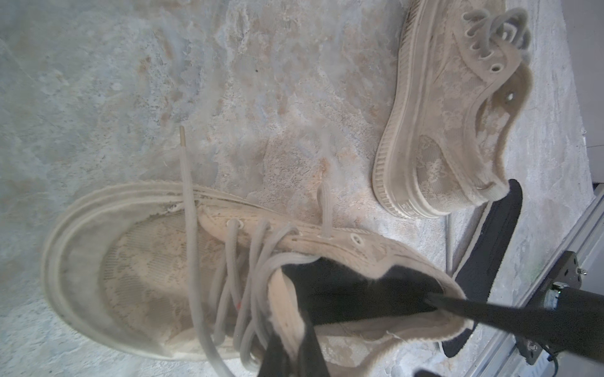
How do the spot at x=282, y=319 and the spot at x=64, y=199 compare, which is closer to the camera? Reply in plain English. Between the spot at x=282, y=319 and the spot at x=64, y=199, the lens is nearest to the spot at x=282, y=319.
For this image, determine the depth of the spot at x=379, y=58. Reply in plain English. Measured from the camera, the spot at x=379, y=58 is 21.0 cm away.
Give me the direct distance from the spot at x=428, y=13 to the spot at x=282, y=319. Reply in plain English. The segment joining the spot at x=428, y=13 and the spot at x=282, y=319 has a length of 27.2 cm.
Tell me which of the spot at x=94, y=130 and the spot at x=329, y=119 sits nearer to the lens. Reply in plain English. In the comparison between the spot at x=94, y=130 and the spot at x=329, y=119, the closer to the camera is the spot at x=94, y=130.
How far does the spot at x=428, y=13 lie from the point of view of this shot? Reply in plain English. In camera coordinates, the spot at x=428, y=13 has a depth of 19.9 cm.
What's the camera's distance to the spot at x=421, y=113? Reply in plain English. The camera is separated from the spot at x=421, y=113 by 19.1 cm.
